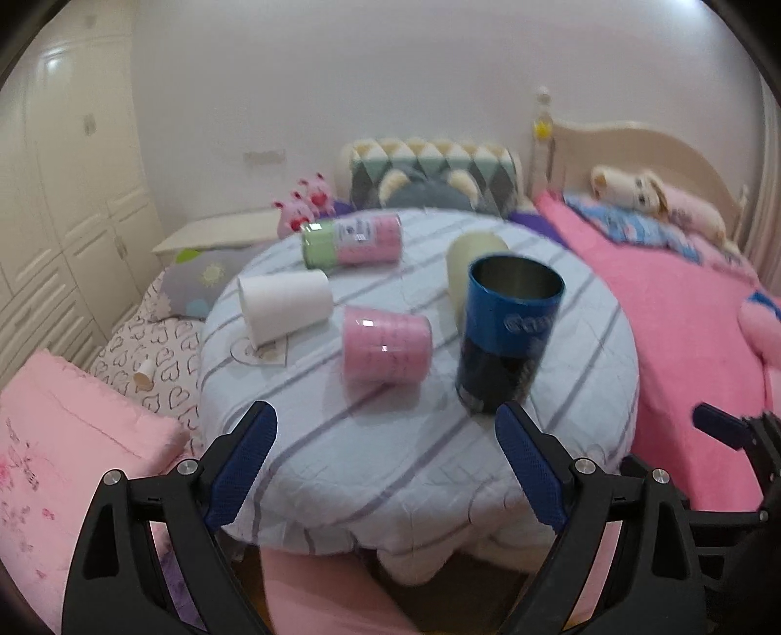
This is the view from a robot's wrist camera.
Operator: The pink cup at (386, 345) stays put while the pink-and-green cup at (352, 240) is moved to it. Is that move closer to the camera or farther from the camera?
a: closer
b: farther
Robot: a
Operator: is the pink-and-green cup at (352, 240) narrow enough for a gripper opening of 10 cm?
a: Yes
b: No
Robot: a
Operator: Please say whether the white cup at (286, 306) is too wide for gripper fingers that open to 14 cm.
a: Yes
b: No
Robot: b
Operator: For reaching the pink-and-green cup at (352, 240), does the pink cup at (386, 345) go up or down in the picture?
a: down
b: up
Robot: b
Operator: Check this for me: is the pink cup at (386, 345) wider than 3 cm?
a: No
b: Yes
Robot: b
